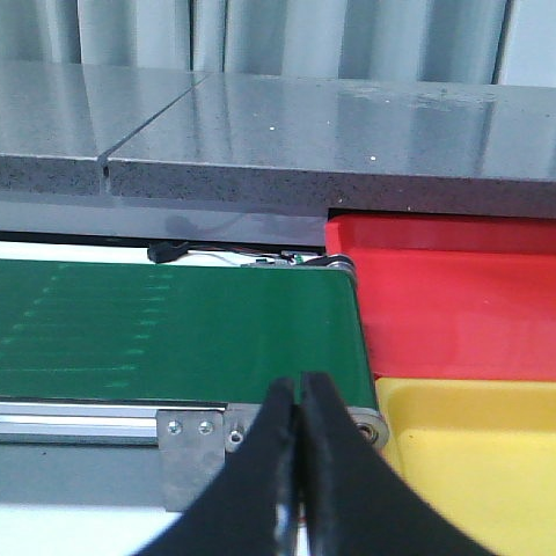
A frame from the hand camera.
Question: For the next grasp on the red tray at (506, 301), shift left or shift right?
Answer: Easy: right.

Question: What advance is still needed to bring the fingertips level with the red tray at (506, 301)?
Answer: 369 mm more.

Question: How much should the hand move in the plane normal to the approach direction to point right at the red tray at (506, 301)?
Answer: Move 183 mm right and 139 mm down.

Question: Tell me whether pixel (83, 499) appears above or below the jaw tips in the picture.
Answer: In the picture, pixel (83, 499) is below the jaw tips.

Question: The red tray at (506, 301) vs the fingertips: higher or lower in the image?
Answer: In the image, the red tray at (506, 301) appears higher than the fingertips.

